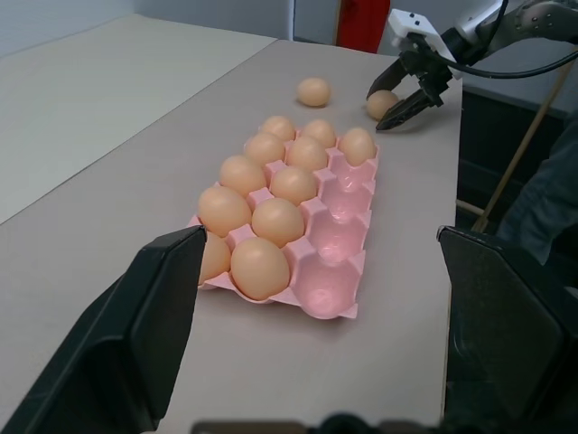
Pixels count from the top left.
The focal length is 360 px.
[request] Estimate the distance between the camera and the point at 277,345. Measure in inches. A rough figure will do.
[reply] The distance from the camera to the point at 277,345 comes out to 9 inches.
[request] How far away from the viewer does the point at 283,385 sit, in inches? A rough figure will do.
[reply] The z-distance from the camera to the point at 283,385 is 8 inches.
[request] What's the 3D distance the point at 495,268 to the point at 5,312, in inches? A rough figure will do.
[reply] The actual distance between the point at 495,268 and the point at 5,312 is close to 12 inches.
